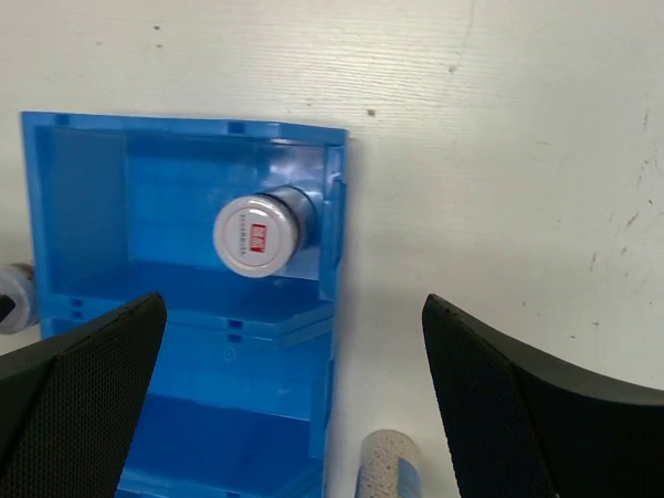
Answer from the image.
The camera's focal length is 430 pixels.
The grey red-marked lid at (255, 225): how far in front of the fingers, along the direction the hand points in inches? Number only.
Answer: 5.3
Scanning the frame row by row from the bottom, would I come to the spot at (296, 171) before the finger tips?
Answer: no
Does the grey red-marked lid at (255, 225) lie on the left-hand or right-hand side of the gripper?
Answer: left
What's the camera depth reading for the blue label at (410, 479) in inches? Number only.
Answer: 14.9
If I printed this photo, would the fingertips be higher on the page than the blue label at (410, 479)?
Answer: yes
